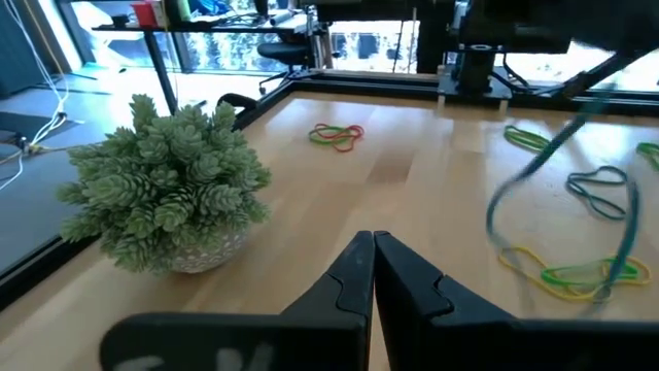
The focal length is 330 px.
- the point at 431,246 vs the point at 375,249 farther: the point at 431,246
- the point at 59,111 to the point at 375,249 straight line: 401.4 centimetres
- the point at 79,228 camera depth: 22.0 centimetres
